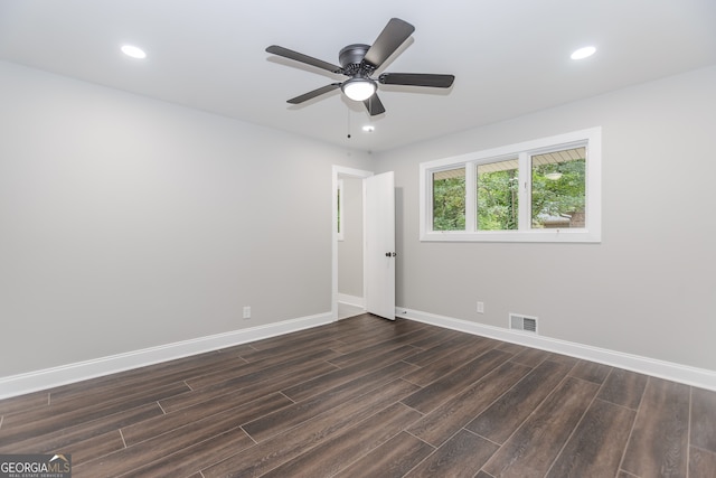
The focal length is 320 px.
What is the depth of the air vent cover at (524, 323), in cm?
367.0
